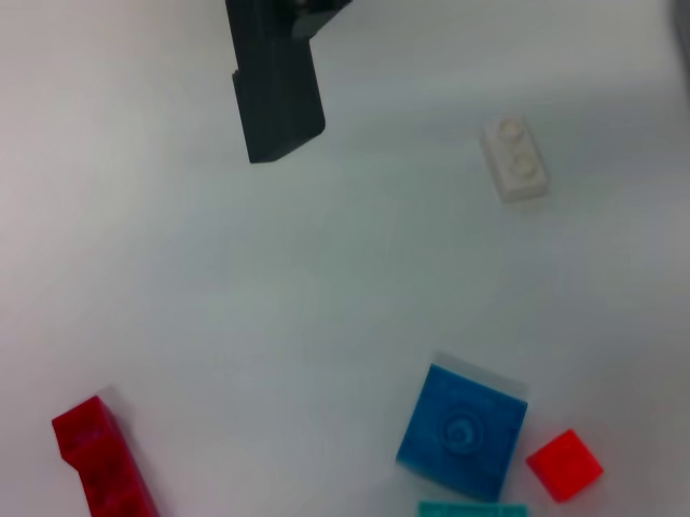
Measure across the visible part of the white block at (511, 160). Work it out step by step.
Actual size: about 1.9 cm
Edge pixels: (489, 168), (537, 152)
Size in the image = sqrt((537 - 489)^2 + (168 - 152)^2) = 51 px
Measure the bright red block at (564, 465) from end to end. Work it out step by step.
Actual size: about 1.7 cm
Edge pixels: (543, 482), (587, 449)
Size in the image = sqrt((587 - 543)^2 + (482 - 449)^2) = 55 px
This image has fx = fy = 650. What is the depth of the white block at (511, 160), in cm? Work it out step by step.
Depth = focal length * actual size / size in the image = 650 * 1.9 / 51 = 24.2 cm
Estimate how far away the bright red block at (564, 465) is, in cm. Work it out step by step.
Depth = focal length * actual size / size in the image = 650 * 1.7 / 55 = 20.1 cm
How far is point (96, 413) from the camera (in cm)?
20.6
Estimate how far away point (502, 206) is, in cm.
24.4
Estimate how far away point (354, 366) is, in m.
0.218
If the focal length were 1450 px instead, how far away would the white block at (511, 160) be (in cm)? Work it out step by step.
Depth = focal length * actual size / size in the image = 1450 * 1.9 / 51 = 54.0 cm
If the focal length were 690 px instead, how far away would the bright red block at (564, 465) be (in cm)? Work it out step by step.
Depth = focal length * actual size / size in the image = 690 * 1.7 / 55 = 21.3 cm
